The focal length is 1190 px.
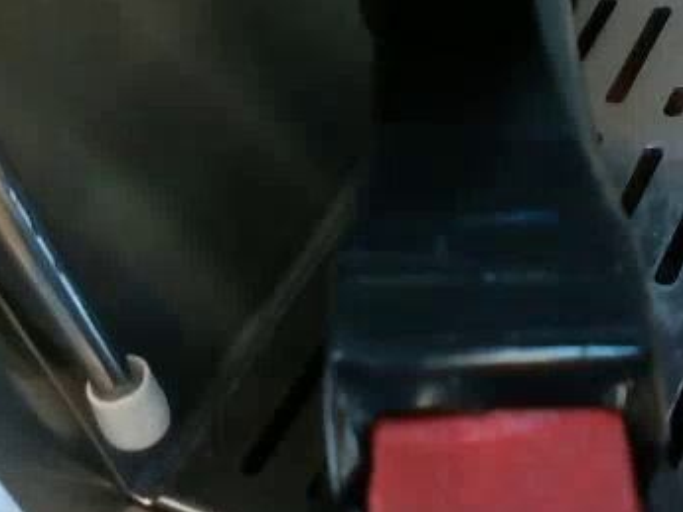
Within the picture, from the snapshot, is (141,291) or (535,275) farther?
(141,291)

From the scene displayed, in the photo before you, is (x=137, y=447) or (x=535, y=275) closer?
(x=535, y=275)

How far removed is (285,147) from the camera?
0.273 metres

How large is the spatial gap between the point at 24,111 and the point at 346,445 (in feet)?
0.389

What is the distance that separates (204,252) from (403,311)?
0.158 meters

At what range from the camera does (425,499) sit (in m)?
0.088

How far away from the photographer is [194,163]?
243mm

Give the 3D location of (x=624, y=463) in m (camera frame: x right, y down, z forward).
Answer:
(0.022, 0.016, 0.089)

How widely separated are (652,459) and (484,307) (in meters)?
0.020

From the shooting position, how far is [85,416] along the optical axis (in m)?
0.231

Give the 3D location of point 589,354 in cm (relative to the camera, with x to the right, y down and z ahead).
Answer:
(2.0, 0.8, 9.3)

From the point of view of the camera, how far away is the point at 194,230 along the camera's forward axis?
24.8 cm

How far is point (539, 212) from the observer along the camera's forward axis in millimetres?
108

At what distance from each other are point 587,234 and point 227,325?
0.170 metres

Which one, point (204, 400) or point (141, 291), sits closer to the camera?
point (141, 291)

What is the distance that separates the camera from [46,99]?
0.659 feet

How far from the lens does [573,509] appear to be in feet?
0.284

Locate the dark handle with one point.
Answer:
[482,212]
